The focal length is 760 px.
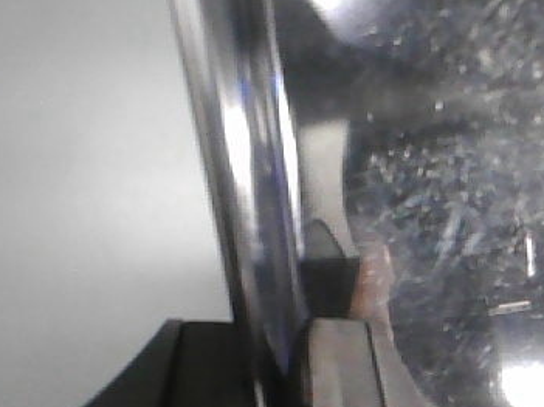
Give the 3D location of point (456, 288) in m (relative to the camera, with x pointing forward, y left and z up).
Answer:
(0.153, -0.037, -0.017)

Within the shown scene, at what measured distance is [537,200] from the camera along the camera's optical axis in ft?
0.481

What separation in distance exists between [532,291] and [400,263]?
2.8cm

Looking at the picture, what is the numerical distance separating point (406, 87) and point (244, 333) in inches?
2.24

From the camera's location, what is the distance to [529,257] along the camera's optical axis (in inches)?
5.94

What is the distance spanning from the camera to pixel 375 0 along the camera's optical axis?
13.3 cm

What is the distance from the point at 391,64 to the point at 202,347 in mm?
63

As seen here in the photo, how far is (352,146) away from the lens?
0.141 m

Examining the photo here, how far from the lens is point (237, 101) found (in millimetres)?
128

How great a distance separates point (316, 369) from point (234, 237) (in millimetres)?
30

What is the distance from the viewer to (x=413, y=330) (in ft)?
0.508

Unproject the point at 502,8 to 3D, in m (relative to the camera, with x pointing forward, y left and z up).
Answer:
(0.134, -0.040, 0.034)

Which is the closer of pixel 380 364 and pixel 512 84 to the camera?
pixel 380 364

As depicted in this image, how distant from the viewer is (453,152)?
143mm

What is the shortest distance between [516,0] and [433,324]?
0.210ft

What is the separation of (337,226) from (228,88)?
1.39 inches

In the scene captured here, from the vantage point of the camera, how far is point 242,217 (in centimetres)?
12.3

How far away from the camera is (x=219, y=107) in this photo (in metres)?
0.125

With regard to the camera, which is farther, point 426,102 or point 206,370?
point 426,102

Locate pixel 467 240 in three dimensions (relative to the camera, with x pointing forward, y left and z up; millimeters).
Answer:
(150, -38, -7)
